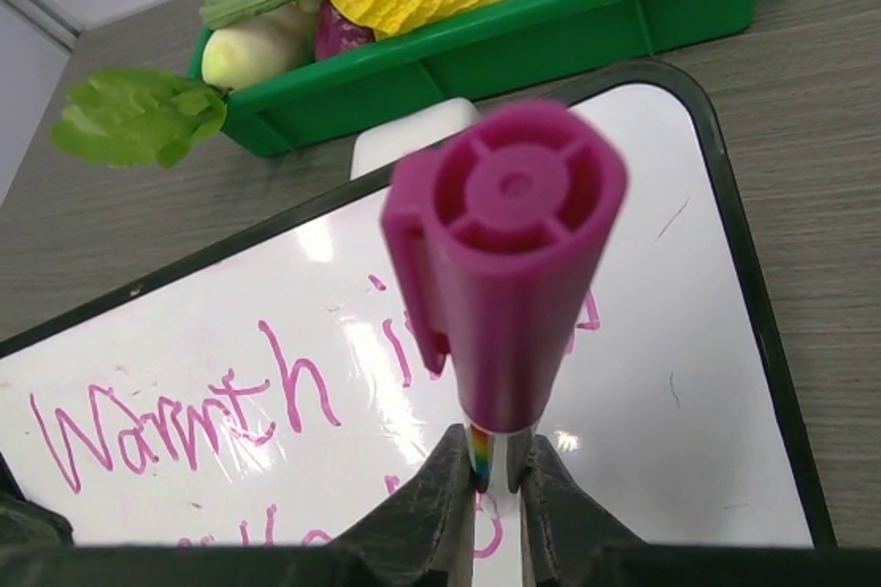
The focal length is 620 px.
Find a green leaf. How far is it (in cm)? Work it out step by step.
Pixel: (132, 118)
Opposite edges: (138, 69), (138, 164)
Size in the image = 164 − 69 = 95 px
Physical size ≈ 5.8 cm
Distance from the camera = focal length × physical size / size in the image = 620 × 5.8 / 95 = 37.9 cm
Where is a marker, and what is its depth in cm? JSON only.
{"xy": [499, 218], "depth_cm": 4.3}
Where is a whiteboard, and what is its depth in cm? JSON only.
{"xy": [256, 400], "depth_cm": 20.7}
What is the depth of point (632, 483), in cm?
17.7
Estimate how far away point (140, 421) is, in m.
0.225
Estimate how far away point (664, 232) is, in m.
0.158
